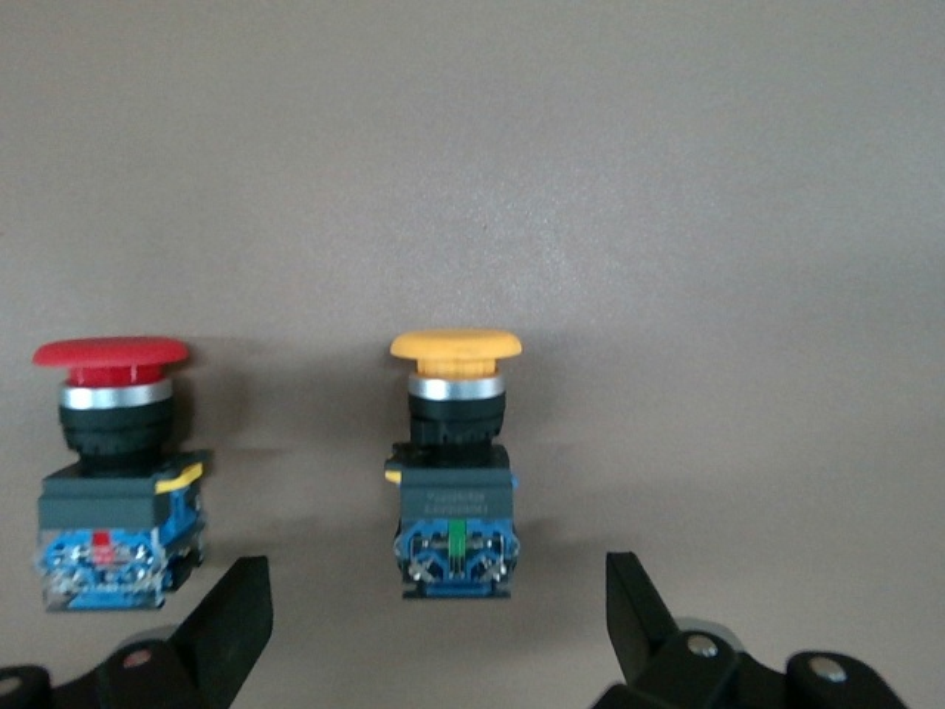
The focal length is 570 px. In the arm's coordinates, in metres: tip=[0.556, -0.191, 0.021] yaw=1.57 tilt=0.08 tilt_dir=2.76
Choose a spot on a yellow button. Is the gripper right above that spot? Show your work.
Yellow button: at (455, 471)
Going straight down, the gripper lands at: (438, 554)
Error right in the picture ≈ 0.006 m
Error up in the picture ≈ 0.025 m
Picture right, in the arm's axes = (cos(yaw), sin(yaw)) = (cos(1.57), sin(1.57)) = (0.001, 1.000)
Picture up, in the arm's axes = (-sin(yaw), cos(yaw)) = (-1.000, 0.001)
Move = error right × picture right + error up × picture up = 0.006 × (0.001, 1.000) + 0.025 × (-1.000, 0.001) = (-0.025, 0.006) m
Goal = tip + move = (0.556, -0.191) + (-0.025, 0.006) = (0.531, -0.185) m
Length of the move = √((-0.025)² + 0.006²) = 0.026 m
Lined up (within 0.02 m)? 0.026 ≥ 0.02, so no
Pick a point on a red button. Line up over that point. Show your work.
Red button: at (115, 471)
Going straight down, the gripper lands at: (438, 554)
Error right in the picture ≈ -0.095 m
Error up in the picture ≈ 0.027 m
Picture right, in the arm's axes = (cos(yaw), sin(yaw)) = (cos(1.57), sin(1.57)) = (0.001, 1.000)
Picture up, in the arm's axes = (-sin(yaw), cos(yaw)) = (-1.000, 0.001)
Move = error right × picture right + error up × picture up = -0.095 × (0.001, 1.000) + 0.027 × (-1.000, 0.001) = (-0.027, -0.095) m
Goal = tip + move = (0.556, -0.191) + (-0.027, -0.095) = (0.529, -0.286) m
Length of the move = √((-0.027)² + (-0.095)²) = 0.099 m
Lined up to begin with (within 0.02 m)? 0.099 ≥ 0.02, so no
